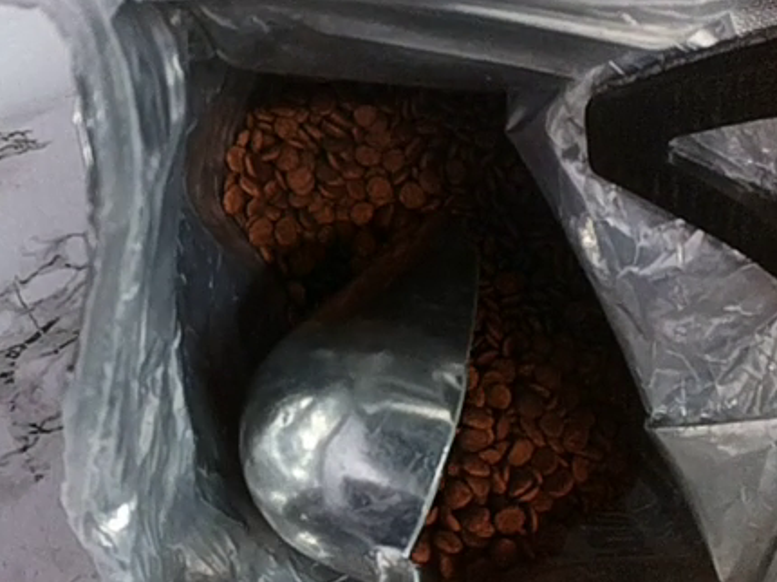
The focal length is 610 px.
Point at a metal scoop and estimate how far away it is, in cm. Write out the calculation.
Location: (360, 407)
Edge pixels: (242, 451), (437, 484)
Apparent size = sqrt((437 - 242)^2 + (484 - 451)^2) = 198 px
Real size ≈ 3.9 cm
Distance = focal length * real size / apparent size = 610 * 3.9 / 198 = 12.0 cm
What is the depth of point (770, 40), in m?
0.072
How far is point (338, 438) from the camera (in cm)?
11.4
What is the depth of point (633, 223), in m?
0.115
